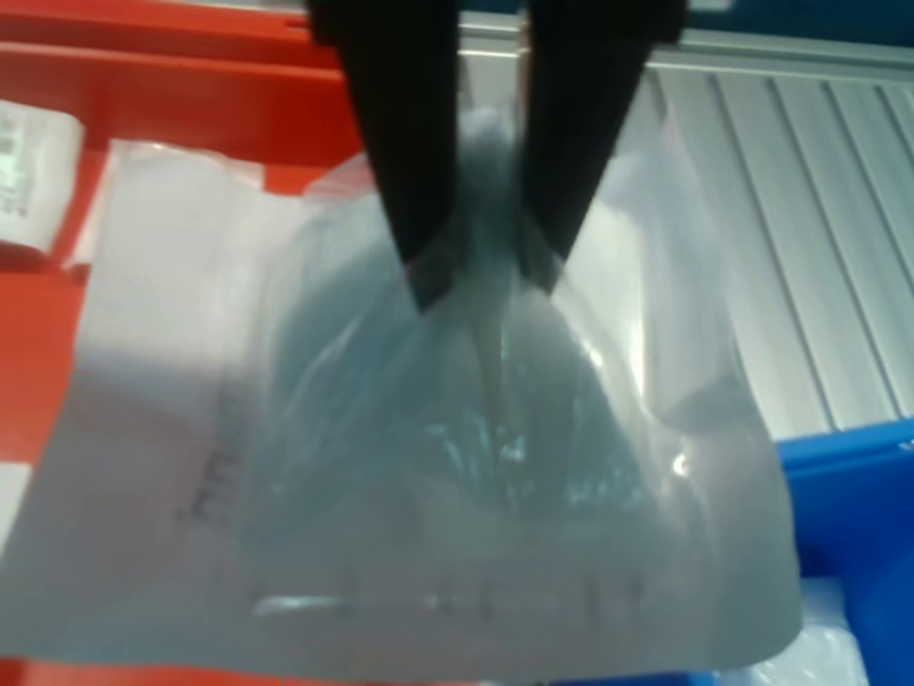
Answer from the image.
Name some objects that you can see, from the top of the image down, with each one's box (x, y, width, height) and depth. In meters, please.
- red plastic bin: [0, 0, 361, 686], 0.393 m
- white packet: [0, 100, 84, 153], 0.384 m
- white packet: [64, 140, 202, 129], 0.386 m
- blue plastic bin: [570, 420, 344, 266], 0.304 m
- white packet: [0, 462, 31, 95], 0.315 m
- white packet: [718, 579, 152, 107], 0.336 m

